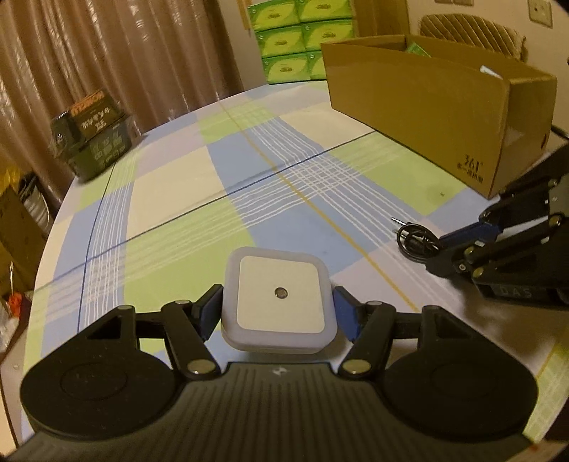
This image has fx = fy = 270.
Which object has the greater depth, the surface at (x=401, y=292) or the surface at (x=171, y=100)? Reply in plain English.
The surface at (x=171, y=100), by depth.
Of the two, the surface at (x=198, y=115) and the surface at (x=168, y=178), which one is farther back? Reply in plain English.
The surface at (x=198, y=115) is further.
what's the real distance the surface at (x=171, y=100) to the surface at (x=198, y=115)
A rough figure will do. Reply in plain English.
Close to 897 mm.
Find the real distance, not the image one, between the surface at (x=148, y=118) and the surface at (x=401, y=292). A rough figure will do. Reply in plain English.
roughly 1508 mm
